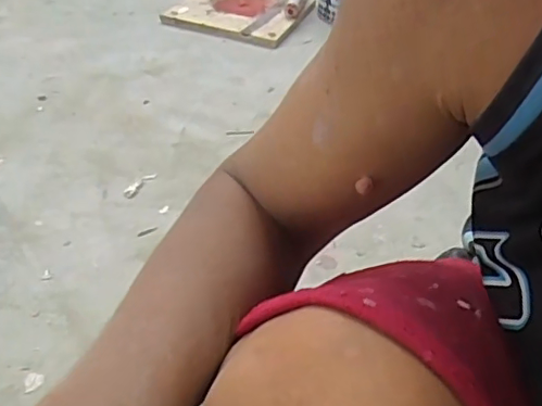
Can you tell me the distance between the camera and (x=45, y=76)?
1.16 metres

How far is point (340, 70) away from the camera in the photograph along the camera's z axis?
279mm

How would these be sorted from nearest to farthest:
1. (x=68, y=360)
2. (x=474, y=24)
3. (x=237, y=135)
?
(x=474, y=24) < (x=68, y=360) < (x=237, y=135)

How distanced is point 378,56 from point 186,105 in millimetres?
905

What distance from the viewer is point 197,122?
1.09 m

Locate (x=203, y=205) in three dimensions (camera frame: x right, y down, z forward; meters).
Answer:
(-0.039, 0.001, 0.347)

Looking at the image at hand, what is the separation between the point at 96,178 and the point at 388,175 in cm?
72.7

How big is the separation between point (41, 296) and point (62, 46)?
0.70 metres

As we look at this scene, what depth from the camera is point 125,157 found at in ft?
3.19

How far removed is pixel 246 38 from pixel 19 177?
0.67 metres

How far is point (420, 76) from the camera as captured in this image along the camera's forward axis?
0.814 ft

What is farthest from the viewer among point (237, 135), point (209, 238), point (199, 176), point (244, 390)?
point (237, 135)

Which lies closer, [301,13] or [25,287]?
[25,287]

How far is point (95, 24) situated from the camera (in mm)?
1355

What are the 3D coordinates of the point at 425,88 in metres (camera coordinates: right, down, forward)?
(0.063, -0.048, 0.250)

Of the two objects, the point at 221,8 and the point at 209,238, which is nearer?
the point at 209,238

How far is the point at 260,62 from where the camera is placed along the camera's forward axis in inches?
50.87

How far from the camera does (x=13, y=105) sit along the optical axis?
106.8 centimetres

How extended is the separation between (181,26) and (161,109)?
0.38 metres

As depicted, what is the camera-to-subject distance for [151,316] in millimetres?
292

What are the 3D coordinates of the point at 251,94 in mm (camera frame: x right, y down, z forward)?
(-39, -213, 1172)

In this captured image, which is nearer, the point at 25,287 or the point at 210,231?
the point at 210,231

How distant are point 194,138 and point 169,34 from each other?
42.1 cm
